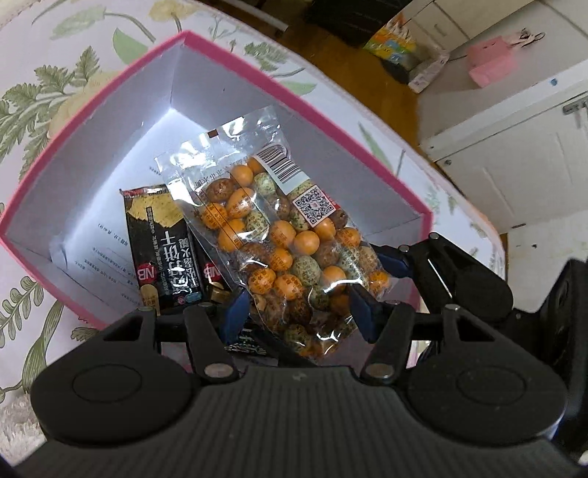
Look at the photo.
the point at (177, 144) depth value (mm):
249
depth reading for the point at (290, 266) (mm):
170
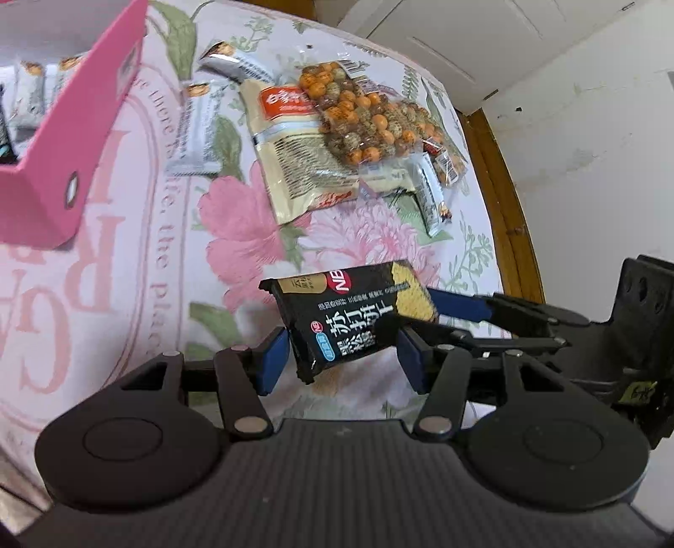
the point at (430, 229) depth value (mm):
365
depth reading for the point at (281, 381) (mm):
231
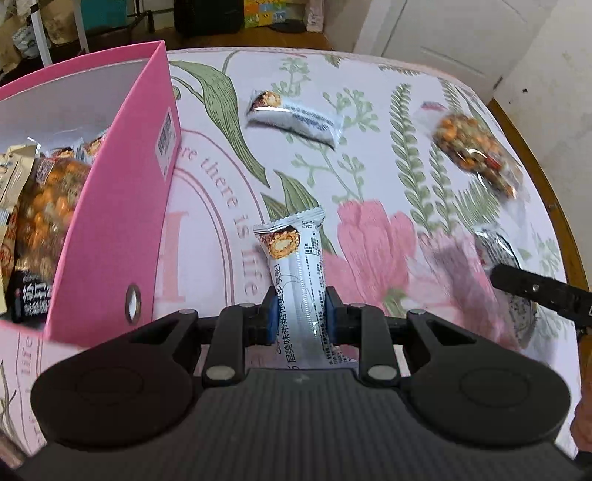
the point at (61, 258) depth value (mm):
73
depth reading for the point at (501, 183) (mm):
273
